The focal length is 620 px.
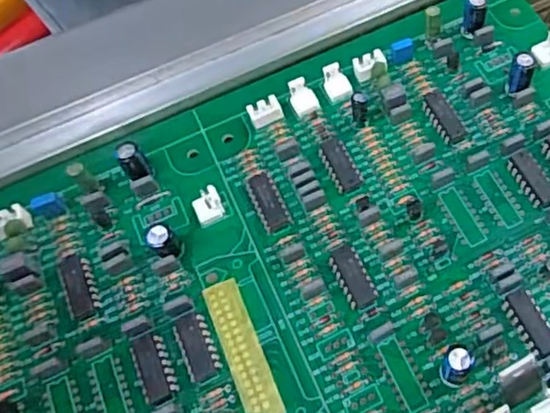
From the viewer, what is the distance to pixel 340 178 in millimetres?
192

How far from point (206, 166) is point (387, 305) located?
0.076m

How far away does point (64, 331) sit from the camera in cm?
19.3

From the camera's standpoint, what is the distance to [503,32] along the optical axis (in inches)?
8.12

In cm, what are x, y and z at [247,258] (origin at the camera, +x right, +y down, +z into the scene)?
(-0.7, 1.5, 19.0)

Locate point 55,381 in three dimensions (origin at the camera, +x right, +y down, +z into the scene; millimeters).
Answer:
(-58, 48, 186)

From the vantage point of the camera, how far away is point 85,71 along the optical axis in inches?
8.68

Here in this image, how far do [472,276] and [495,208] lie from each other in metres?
0.023

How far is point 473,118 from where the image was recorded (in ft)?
0.636

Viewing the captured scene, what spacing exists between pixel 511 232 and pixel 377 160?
0.157 feet

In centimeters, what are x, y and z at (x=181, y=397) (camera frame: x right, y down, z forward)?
(-2.4, 5.1, 17.5)

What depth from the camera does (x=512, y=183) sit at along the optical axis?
0.180m

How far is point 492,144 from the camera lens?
0.611 feet

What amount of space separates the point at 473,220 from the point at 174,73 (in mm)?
111

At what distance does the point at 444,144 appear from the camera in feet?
0.628

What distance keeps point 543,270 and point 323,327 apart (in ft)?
0.213

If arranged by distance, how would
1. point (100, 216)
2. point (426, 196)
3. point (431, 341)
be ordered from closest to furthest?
point (431, 341) → point (426, 196) → point (100, 216)

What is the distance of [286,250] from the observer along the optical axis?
188mm

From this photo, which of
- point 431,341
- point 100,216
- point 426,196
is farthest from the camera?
point 100,216

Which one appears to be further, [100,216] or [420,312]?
[100,216]

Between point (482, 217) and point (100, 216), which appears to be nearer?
point (482, 217)

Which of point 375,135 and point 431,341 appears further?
point 375,135
